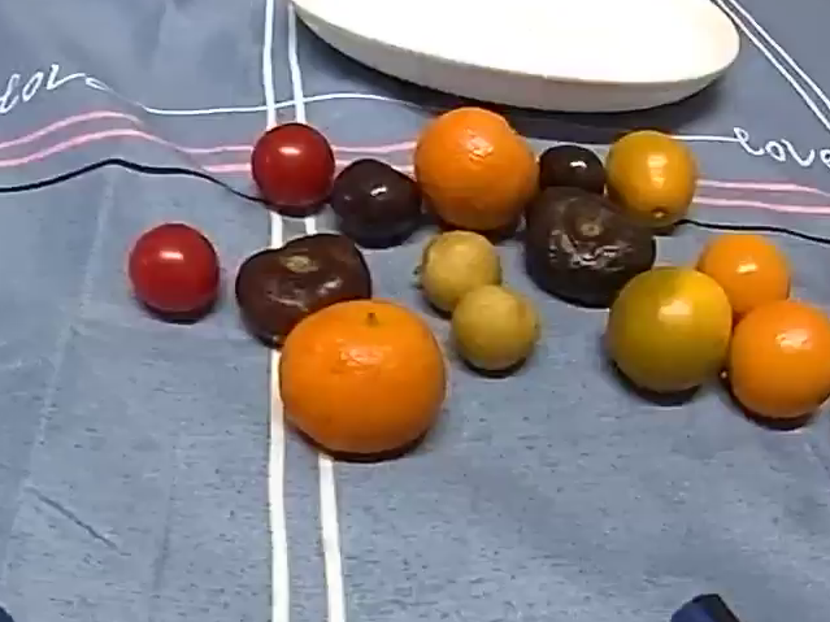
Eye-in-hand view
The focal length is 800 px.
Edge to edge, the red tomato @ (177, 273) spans 2.8 cm.
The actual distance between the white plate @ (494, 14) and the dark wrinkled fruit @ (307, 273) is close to 28.1 cm.
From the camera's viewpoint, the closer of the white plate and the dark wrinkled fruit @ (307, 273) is the dark wrinkled fruit.
